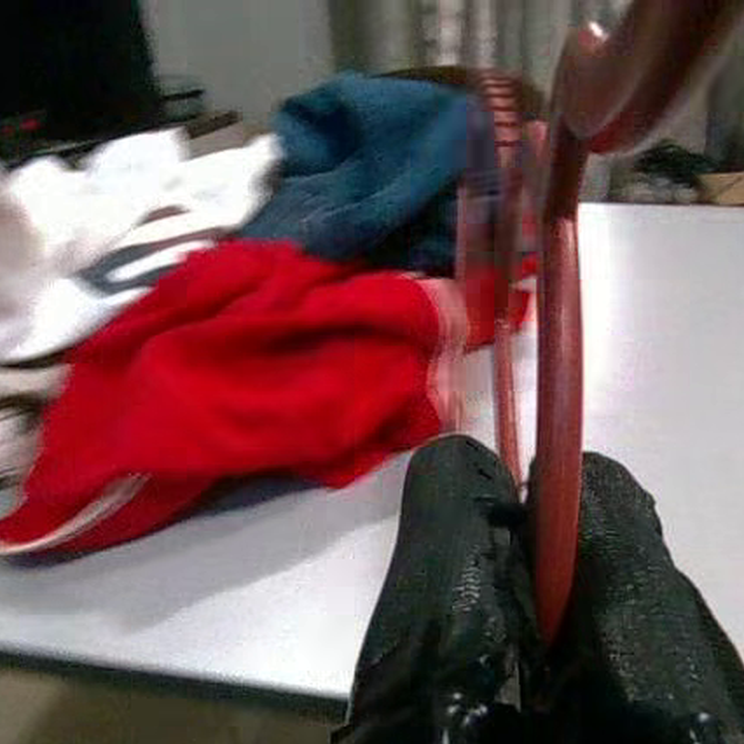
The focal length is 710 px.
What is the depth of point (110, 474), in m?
0.267
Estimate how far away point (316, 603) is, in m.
0.259
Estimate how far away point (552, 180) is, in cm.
7.2
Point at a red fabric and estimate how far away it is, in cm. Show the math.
Location: (266, 358)
Opposite edges: (45, 425), (439, 324)
Size in the image = √((439 − 45)² + (425 − 324)²) = 407 px
Actual size ≈ 18.6 cm
Distance from the camera = focal length × actual size ÷ size in the image = 710 × 18.6 ÷ 407 = 32.4 cm
